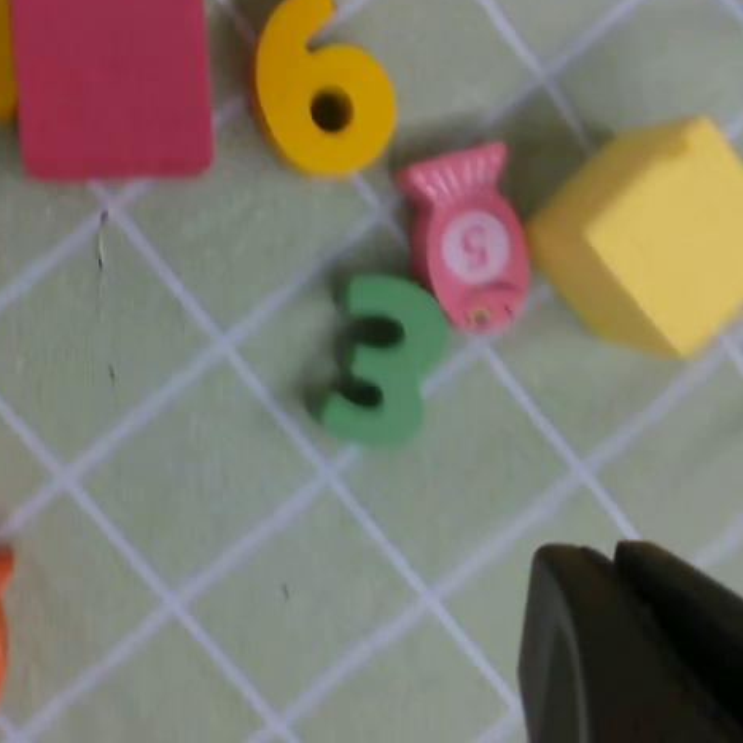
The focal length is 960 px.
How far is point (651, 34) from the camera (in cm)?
22.4
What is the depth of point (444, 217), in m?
0.21
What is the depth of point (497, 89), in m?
0.22
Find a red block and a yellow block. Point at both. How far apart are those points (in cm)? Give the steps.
Red block: pixel (113, 81), depth ≈ 17.9 cm
Yellow block: pixel (637, 241), depth ≈ 19.6 cm
Difference in the image plane ≈ 10.7 cm
Depth difference = 19.6 − 17.9 = 1.7 cm
Straight-line distance = √(difference in the image plane² + depth difference²) = √(10.7² + 1.7²) = 10.8 cm
